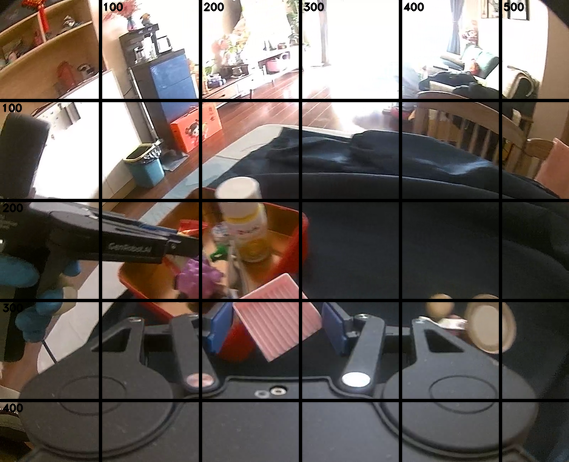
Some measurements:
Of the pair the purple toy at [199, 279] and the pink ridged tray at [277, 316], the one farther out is the purple toy.
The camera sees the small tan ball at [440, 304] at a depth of 25.0 cm.
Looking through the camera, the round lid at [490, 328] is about 22.0 cm away.
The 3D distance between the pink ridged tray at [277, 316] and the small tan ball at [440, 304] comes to 21.6 cm.
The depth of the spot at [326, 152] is 49.2 cm.
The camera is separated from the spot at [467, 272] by 28.9 cm.
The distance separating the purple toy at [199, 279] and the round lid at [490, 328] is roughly 33.9 cm.
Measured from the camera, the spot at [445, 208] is 33.1 cm away.
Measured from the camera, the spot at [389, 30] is 287.7 cm away.
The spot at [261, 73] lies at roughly 281.7 cm from the camera.
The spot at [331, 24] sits 313.0 cm from the camera.
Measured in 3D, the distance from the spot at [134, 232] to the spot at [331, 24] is 472.1 cm.
